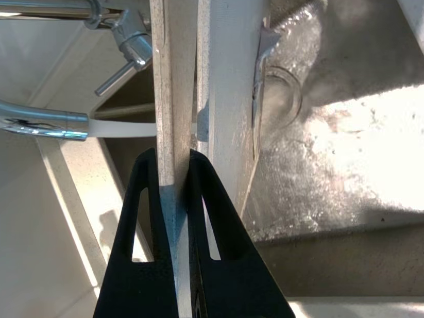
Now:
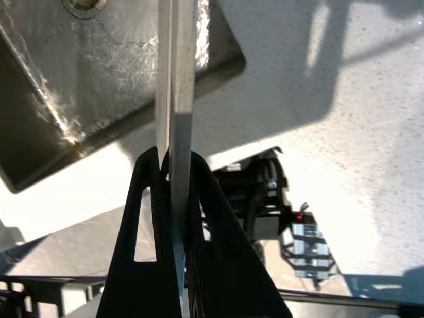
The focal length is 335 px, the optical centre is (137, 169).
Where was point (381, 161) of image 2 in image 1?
out of view
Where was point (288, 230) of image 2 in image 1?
out of view
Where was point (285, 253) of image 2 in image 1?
out of view
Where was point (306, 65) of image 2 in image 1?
out of view
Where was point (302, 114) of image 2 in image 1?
out of view
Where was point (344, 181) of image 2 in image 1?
out of view
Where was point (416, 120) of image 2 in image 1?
out of view
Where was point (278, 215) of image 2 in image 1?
out of view
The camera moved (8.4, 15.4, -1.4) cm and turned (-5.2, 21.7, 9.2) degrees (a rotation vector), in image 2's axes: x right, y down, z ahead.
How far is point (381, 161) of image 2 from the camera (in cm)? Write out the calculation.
Same point in image 1: out of view, so can't triangulate
Depth ≈ 37.0 cm
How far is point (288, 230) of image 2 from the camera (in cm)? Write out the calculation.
Same point in image 1: out of view, so can't triangulate
Depth ≈ 112.1 cm
